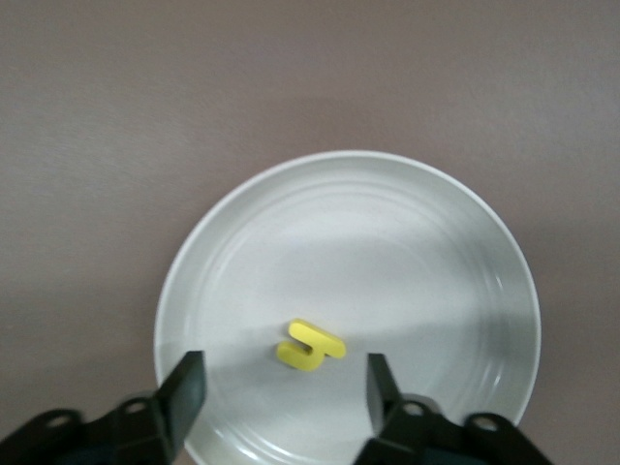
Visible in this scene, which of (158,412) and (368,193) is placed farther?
(368,193)

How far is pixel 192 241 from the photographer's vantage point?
7.12 inches

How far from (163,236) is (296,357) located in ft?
0.323

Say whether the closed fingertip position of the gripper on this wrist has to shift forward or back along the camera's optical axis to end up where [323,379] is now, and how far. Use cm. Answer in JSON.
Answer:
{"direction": "forward", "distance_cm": 4.8}

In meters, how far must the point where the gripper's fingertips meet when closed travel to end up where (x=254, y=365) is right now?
0.050

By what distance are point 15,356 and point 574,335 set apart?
32.1cm

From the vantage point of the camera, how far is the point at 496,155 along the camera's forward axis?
21.2 centimetres

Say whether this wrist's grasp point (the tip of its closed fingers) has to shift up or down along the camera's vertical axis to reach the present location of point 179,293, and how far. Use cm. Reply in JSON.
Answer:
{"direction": "up", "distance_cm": 3.0}

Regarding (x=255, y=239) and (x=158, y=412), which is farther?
(x=255, y=239)

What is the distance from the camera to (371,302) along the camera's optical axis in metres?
0.209

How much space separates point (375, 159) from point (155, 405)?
0.453 feet

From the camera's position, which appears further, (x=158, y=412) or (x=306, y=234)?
(x=306, y=234)

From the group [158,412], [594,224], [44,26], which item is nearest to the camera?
[158,412]

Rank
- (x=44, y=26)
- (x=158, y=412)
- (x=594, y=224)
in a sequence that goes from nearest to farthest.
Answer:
(x=158, y=412), (x=44, y=26), (x=594, y=224)

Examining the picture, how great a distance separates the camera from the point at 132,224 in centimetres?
20.3

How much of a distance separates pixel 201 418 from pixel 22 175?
0.161 m

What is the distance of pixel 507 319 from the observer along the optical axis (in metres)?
0.203

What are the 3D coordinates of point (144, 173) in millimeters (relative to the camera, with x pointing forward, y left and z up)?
(202, 91, 32)

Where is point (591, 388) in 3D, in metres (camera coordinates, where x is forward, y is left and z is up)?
(0.225, -0.169, -0.094)

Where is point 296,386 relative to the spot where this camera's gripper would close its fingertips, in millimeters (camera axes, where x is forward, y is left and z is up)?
(47, -2, -26)

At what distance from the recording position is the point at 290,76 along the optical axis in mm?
202

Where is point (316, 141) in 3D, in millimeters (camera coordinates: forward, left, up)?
(206, -2, 50)

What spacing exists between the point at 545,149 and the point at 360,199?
11.3 centimetres

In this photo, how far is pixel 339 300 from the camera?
0.682 ft

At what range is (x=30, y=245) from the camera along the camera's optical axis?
0.659ft

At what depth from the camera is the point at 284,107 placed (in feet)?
0.667

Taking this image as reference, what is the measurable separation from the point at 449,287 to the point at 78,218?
20.7cm
